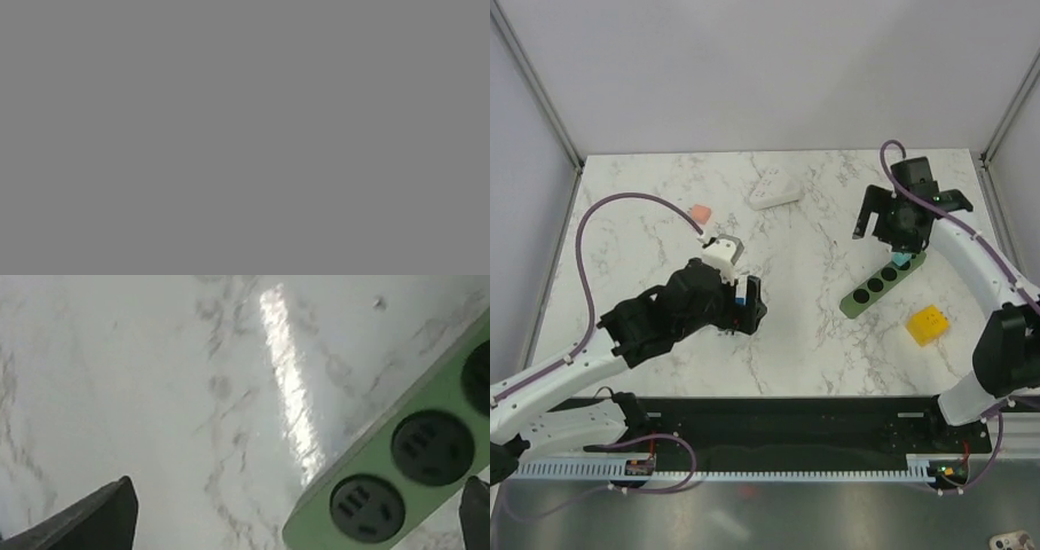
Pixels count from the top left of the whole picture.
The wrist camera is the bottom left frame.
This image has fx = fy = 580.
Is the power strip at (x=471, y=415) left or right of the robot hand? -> right
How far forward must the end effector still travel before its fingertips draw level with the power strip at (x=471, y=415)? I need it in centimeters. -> approx. 8.1 cm
